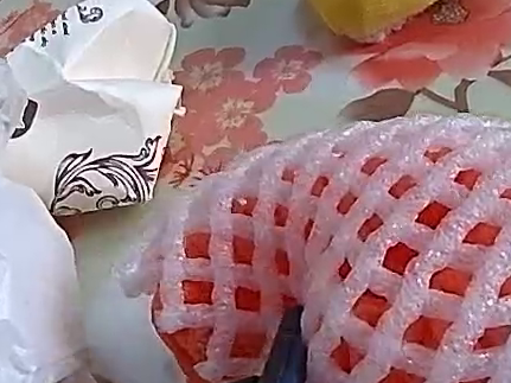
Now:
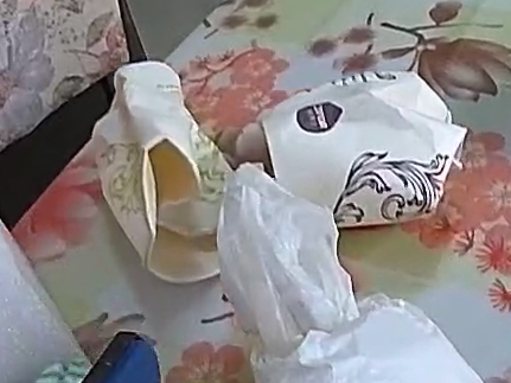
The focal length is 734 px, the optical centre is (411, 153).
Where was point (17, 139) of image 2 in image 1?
out of view
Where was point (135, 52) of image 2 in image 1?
hidden
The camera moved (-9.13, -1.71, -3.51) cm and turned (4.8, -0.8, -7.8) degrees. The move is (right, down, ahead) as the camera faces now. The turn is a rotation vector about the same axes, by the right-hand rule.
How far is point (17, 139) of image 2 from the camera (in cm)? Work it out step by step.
Same point in image 1: out of view, so can't triangulate
Depth ≈ 61.3 cm
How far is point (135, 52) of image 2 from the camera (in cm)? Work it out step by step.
Same point in image 1: hidden, so can't triangulate
Depth ≈ 76.5 cm
